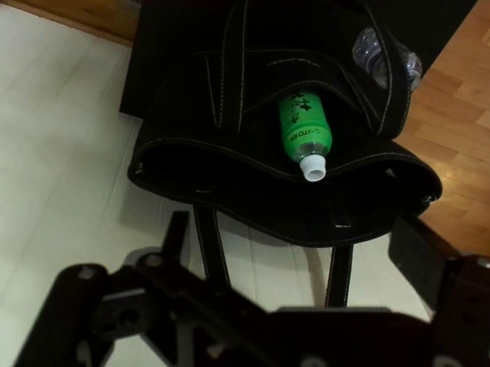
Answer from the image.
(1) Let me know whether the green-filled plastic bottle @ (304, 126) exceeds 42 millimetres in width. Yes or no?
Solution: Yes.
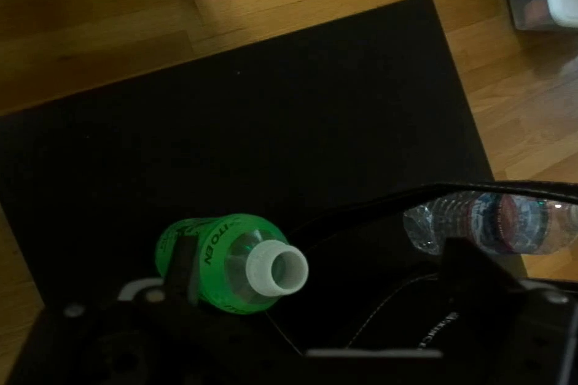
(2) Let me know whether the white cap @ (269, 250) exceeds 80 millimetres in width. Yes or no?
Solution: No.
